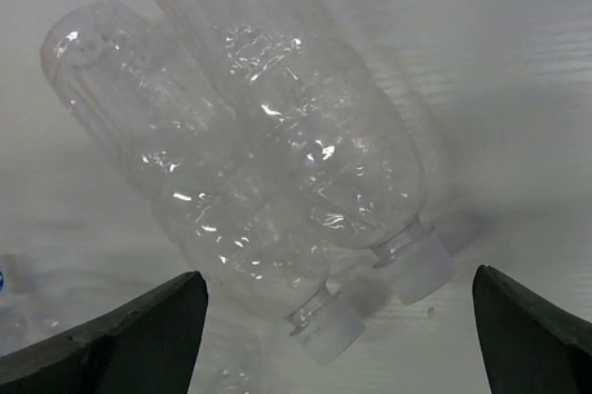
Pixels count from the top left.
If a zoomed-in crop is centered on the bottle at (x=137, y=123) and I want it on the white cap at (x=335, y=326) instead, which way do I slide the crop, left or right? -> right
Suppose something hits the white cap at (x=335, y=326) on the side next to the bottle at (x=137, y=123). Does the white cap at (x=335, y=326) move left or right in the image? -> right
